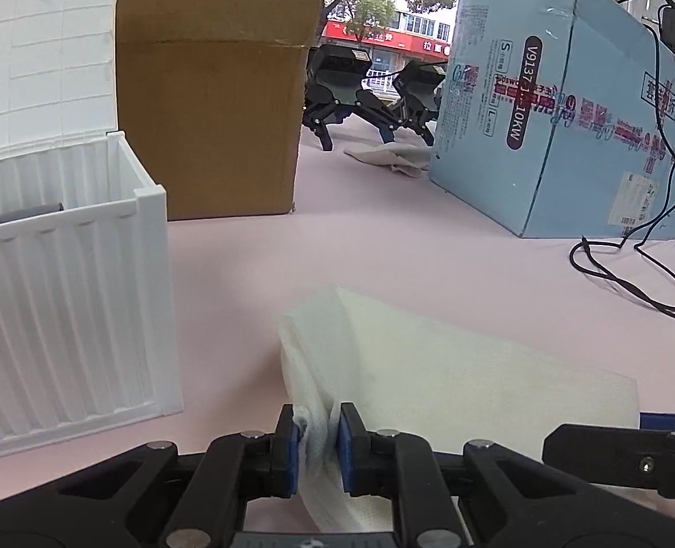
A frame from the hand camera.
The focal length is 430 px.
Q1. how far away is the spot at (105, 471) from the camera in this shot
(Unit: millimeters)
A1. roughly 78 millimeters

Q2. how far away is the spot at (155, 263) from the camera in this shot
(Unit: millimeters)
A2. roughly 131 millimeters

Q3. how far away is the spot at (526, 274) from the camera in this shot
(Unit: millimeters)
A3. roughly 339 millimeters

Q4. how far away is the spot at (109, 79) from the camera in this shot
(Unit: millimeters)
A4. roughly 189 millimeters

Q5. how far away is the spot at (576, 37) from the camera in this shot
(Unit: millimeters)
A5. roughly 313 millimeters

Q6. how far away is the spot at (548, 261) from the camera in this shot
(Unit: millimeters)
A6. roughly 375 millimeters

